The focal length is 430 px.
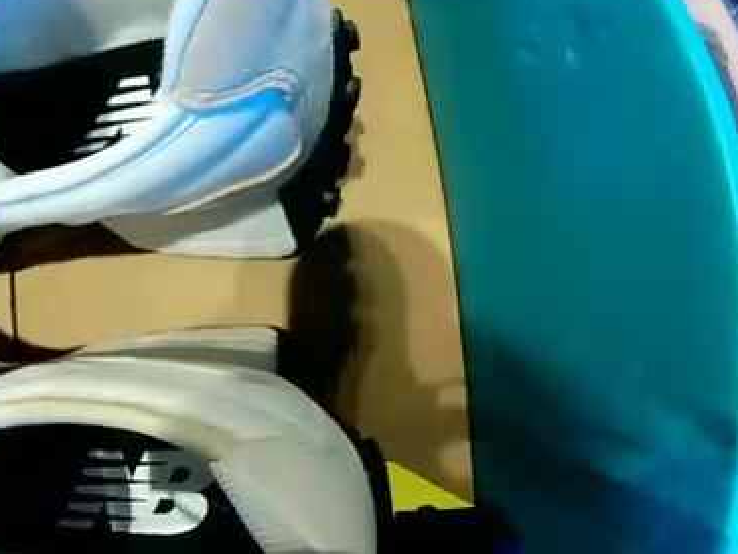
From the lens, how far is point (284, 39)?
0.252 feet

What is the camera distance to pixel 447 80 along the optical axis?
16.4 cm

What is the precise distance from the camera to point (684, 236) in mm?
64

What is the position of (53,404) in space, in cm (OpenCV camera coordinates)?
(-6.7, 2.6, 7.0)

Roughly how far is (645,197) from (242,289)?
147mm

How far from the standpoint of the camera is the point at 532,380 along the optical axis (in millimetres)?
128

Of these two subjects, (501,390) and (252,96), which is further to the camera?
(501,390)

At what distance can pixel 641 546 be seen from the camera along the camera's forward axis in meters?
0.071

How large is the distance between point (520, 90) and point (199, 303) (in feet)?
0.469

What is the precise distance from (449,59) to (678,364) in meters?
0.144

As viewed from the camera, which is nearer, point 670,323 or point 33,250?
point 670,323

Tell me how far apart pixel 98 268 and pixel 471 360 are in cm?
16.9

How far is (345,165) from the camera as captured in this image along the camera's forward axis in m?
0.176

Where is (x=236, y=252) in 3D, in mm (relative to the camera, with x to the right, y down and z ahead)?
(-52, -10, 162)

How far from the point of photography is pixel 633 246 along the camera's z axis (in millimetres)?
79

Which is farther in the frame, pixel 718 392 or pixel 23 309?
pixel 23 309

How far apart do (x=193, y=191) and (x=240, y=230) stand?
51 mm

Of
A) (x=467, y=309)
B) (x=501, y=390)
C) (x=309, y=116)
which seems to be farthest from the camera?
(x=467, y=309)

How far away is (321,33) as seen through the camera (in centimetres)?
8.8

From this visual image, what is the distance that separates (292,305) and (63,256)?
110 millimetres

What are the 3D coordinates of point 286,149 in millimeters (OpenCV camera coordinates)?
(-21, -34, 108)

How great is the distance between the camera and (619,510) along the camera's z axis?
0.082 m

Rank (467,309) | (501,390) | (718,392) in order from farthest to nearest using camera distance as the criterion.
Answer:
(467,309)
(501,390)
(718,392)
